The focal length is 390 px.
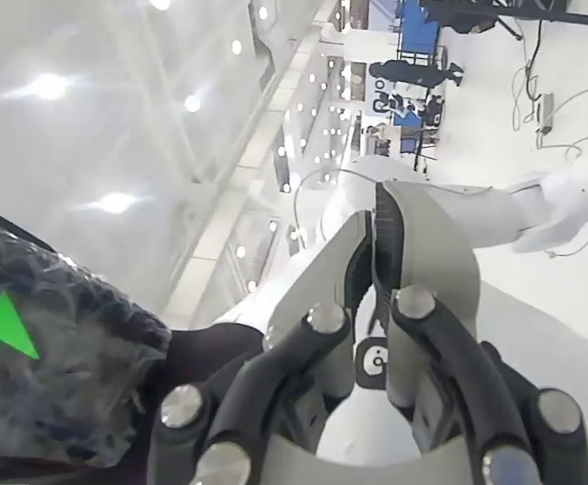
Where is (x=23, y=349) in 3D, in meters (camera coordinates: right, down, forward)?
(-0.157, 0.062, 0.254)

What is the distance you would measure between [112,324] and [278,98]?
246.29 inches

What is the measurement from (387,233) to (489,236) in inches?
16.96

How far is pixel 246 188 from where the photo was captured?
17.508ft

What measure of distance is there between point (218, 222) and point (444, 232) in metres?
5.059

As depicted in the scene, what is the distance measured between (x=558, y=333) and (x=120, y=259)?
4463 millimetres

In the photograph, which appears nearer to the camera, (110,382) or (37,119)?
(110,382)

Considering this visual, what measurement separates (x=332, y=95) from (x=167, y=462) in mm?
6688

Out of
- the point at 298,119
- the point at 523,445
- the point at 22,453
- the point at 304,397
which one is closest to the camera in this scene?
the point at 523,445

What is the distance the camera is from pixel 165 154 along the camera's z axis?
4.538 meters

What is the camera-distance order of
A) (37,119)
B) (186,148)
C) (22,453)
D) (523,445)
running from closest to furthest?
(523,445)
(22,453)
(37,119)
(186,148)

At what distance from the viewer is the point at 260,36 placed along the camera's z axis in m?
5.698

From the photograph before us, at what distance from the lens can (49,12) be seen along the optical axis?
10.425ft

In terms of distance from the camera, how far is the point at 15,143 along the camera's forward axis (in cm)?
322.6

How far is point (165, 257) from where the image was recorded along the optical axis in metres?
4.830

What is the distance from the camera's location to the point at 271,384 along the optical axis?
0.254 feet

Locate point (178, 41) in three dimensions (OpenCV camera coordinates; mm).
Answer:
(-1276, -2251, 4386)

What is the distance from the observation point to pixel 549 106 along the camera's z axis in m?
2.410

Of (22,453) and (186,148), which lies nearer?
(22,453)

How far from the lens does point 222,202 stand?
5.269m

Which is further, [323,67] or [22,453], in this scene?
[323,67]

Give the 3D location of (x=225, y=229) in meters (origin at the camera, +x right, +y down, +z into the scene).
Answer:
(-0.788, -0.168, 4.973)
